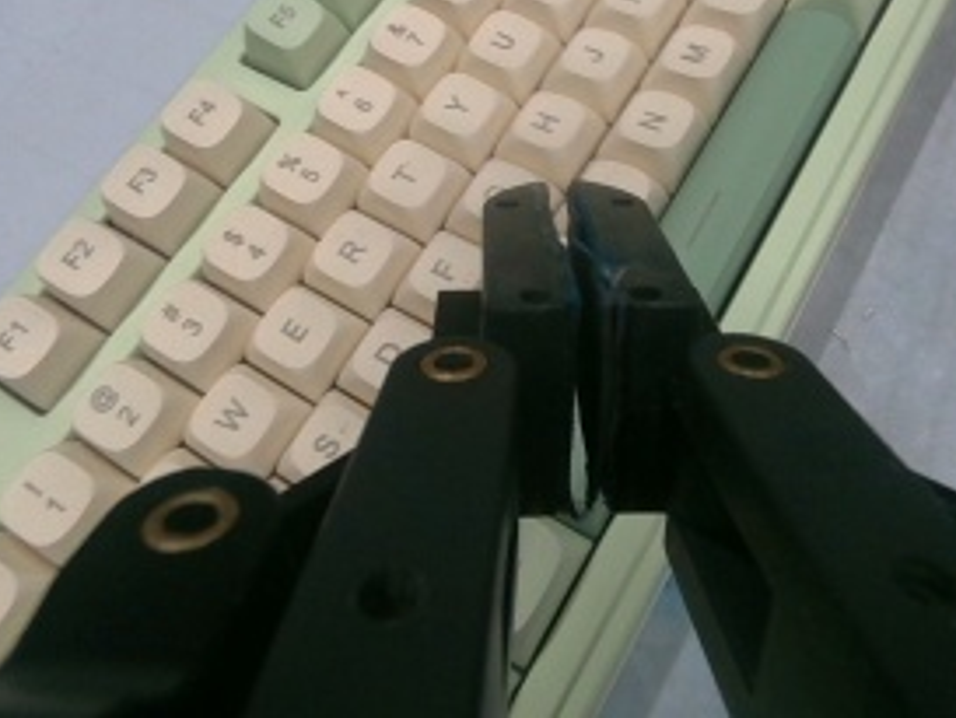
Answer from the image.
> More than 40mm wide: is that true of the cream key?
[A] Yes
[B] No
B
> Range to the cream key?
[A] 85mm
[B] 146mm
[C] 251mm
B
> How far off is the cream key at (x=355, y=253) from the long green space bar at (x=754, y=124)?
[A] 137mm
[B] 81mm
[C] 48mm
B
